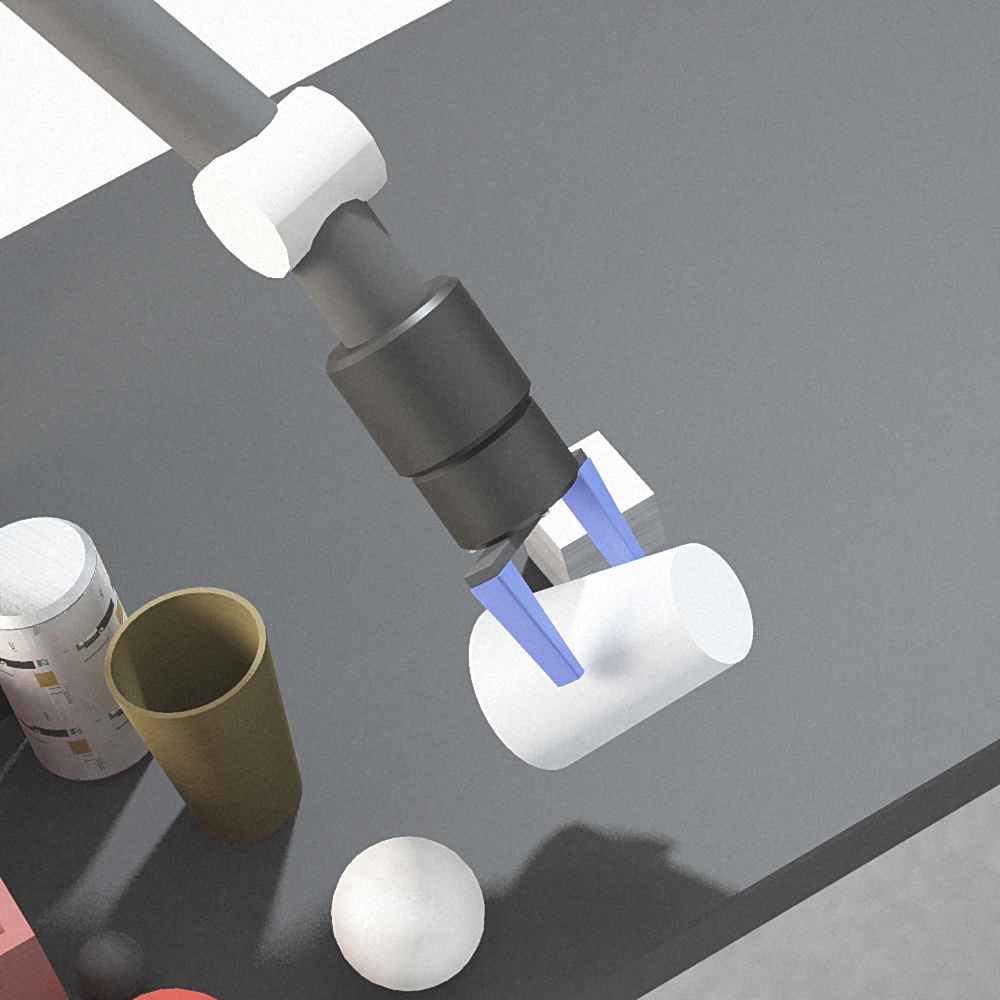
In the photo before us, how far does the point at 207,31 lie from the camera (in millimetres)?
3224

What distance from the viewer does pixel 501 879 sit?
164.2cm

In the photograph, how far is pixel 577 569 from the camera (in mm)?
1711

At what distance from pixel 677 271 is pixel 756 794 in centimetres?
34.0

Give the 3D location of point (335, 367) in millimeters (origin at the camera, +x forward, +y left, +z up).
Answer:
(1517, 68, 55)

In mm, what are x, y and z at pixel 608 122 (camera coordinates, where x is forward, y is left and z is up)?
(1959, -58, 201)

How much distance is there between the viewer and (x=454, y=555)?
1.777m

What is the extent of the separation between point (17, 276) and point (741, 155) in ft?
1.297

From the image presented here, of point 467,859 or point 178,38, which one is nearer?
point 178,38

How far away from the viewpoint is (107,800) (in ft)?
5.650

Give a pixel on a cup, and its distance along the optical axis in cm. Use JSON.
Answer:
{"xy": [224, 737], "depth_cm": 162.1}

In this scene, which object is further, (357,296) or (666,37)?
(666,37)

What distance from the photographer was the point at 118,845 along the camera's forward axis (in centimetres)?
170.3

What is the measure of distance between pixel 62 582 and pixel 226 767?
0.367ft

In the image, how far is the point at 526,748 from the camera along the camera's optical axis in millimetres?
1570

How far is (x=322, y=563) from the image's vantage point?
179.2 cm

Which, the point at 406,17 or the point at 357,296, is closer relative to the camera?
the point at 357,296

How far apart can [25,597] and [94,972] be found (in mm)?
171
